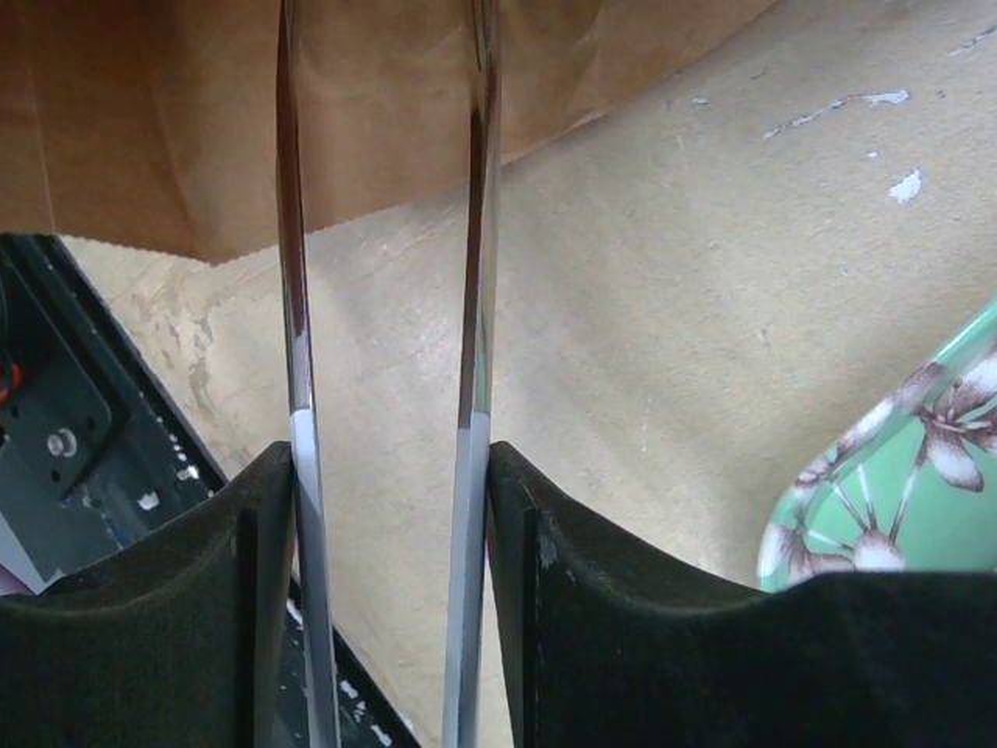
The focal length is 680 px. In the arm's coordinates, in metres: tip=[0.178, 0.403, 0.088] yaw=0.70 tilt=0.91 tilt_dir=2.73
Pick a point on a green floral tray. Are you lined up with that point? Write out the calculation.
Green floral tray: at (921, 497)
Spot straight below the gripper: (514, 409)
Offset right in the picture ~ 0.106 m
Offset up in the picture ~ -0.014 m
Picture right, in the arm's axes = (cos(yaw), sin(yaw)) = (cos(0.70), sin(0.70)) = (0.765, 0.644)
Picture up, in the arm's axes = (-sin(yaw), cos(yaw)) = (-0.644, 0.765)
Move = offset right * picture right + offset up * picture up = 0.106 * (0.765, 0.644) + (-0.014) * (-0.644, 0.765) = (0.090, 0.058) m
Target = tip + move = (0.178, 0.403) + (0.090, 0.058) = (0.268, 0.461) m
Distance to move = sqrt(0.090**2 + 0.058**2) = 0.107 m
Lined up (within 0.02 m)? 0.107 >= 0.02, so no
